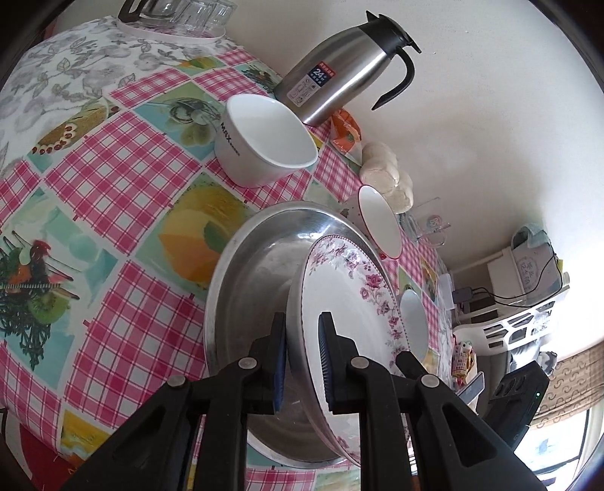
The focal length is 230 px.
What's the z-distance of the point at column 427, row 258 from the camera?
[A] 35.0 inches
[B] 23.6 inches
[B] 23.6 inches
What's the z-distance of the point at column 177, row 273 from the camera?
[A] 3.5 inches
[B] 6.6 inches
[B] 6.6 inches
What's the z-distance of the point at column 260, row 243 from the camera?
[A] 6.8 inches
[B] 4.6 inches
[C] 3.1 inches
[A] 6.8 inches
